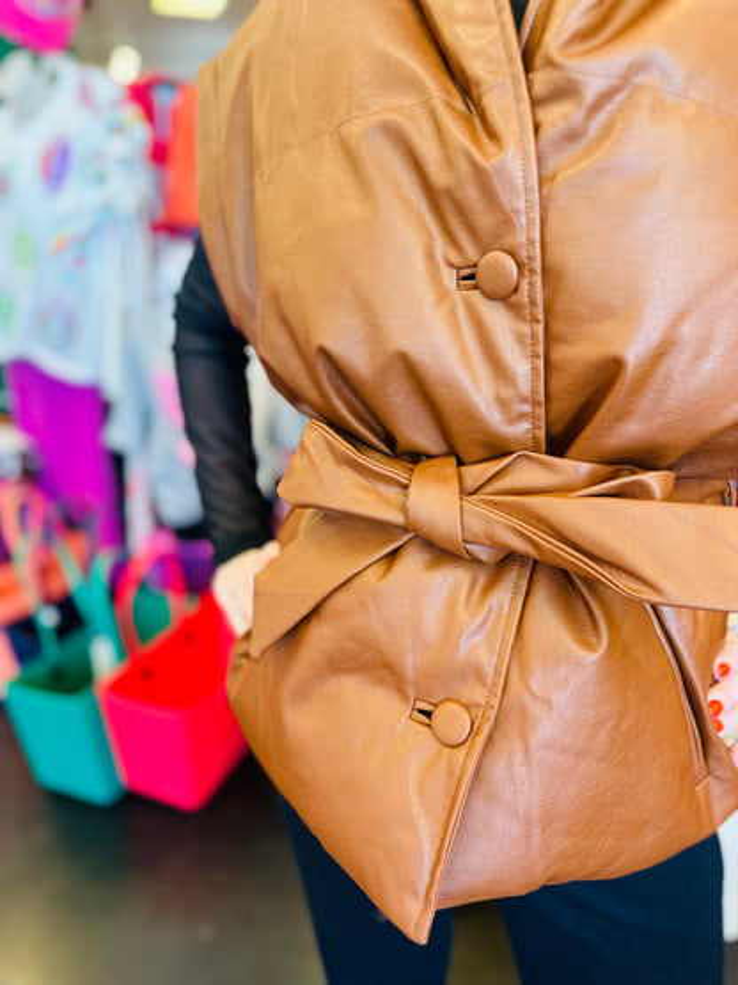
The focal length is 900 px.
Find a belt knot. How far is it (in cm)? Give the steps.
Position in the image: (437, 504)
Endpoints: (428, 458), (444, 549)
Size in the image = √((444 − 428)² + (549 − 458)²) = 92 px
Physical size ≈ 5.6 cm
Distance from the camera = focal length × physical size ÷ size in the image = 900 × 5.6 ÷ 92 = 54.8 cm
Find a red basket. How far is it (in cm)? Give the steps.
Position in the image: (174, 714)
Endpoints: (164, 803), (204, 595)
Size in the image = √((204 − 164)² + (803 − 595)²) = 212 px
Physical size ≈ 28.5 cm
Distance from the camera = focal length × physical size ÷ size in the image = 900 × 28.5 ÷ 212 = 121.0 cm
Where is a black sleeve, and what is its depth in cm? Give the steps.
Position in the image: (217, 412)
Endpoints: (196, 242), (238, 551)
Size in the image = √((238 − 196)² + (551 − 242)²) = 312 px
Physical size ≈ 26.7 cm
Distance from the camera = focal length × physical size ÷ size in the image = 900 × 26.7 ÷ 312 = 77.0 cm
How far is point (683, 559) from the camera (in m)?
0.514
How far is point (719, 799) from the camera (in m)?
0.600
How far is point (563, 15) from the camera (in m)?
0.512
